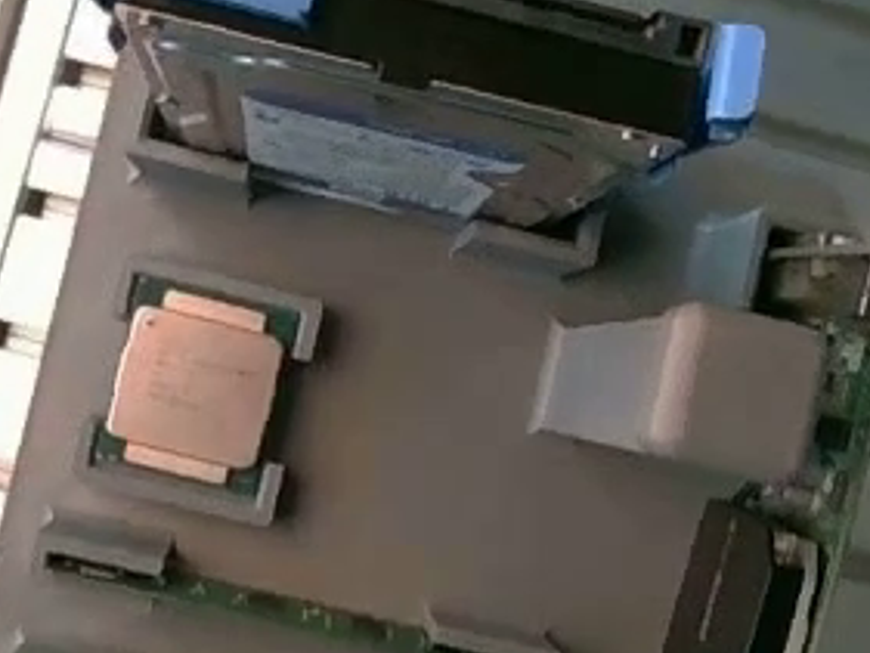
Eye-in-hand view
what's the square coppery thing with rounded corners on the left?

a computer processor

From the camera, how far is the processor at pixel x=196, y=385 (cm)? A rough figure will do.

34

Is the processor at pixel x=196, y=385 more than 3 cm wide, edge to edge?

Yes.

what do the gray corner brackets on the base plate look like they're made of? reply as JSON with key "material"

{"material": "plastic"}

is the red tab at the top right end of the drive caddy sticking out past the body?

yes, but that tab is blue

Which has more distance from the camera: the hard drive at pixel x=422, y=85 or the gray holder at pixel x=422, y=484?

gray holder

